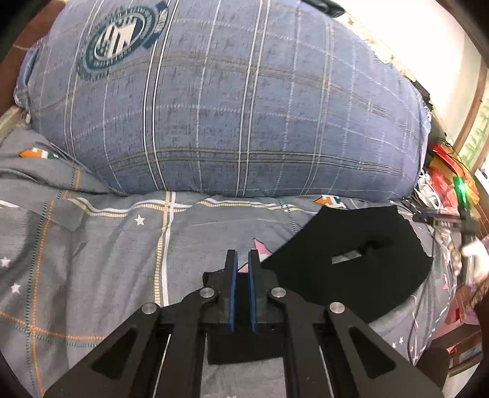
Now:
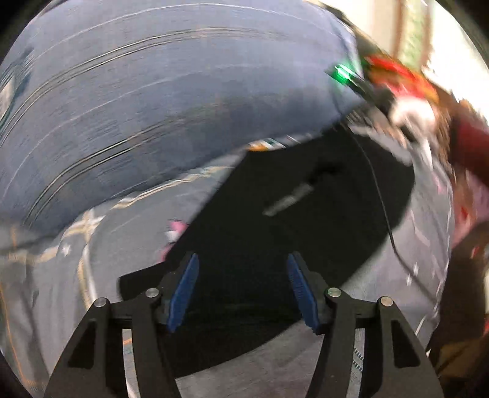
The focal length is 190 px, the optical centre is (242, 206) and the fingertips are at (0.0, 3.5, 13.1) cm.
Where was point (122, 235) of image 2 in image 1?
[204, 233]
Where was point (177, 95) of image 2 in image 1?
[291, 135]
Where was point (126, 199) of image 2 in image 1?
[212, 200]
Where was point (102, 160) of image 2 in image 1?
[206, 158]
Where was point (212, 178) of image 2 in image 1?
[290, 215]
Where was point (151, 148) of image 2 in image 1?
[252, 168]
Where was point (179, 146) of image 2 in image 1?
[272, 176]
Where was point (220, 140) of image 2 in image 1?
[303, 183]
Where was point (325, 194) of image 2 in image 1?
[366, 263]
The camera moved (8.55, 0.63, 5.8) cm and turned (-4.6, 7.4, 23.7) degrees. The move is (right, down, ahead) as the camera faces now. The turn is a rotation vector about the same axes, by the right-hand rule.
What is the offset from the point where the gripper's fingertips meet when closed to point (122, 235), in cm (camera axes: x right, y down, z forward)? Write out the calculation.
In image 1: (204, 233)
Lens distortion: too large to triangulate
Depth by eye ≈ 21.2 cm
Right of the camera ≈ -16.0 cm
Down from the camera ≈ 3.8 cm
From the fingertips = (right, down, depth) - fingertips = (-16.0, 3.8, 21.2) - (0.0, 3.5, 13.1) = (-16.0, 0.3, 8.1) cm
If I closed now, would that point be between the fingertips? no
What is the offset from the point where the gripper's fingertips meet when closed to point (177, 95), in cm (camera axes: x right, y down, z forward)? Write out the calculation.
In image 1: (291, 135)
Lens distortion: too large to triangulate
Depth by eye ≈ 25.2 cm
Right of the camera ≈ -10.5 cm
Down from the camera ≈ -17.7 cm
From the fingertips = (right, down, depth) - fingertips = (-10.5, -17.7, 25.2) - (0.0, 3.5, 13.1) = (-10.5, -21.2, 12.1) cm
If I closed now, would that point be between the fingertips? no
